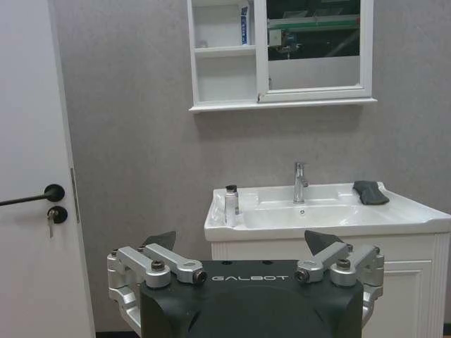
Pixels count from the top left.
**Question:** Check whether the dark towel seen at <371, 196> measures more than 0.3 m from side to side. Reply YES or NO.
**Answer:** NO

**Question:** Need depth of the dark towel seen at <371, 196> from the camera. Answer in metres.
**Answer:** 1.20 m

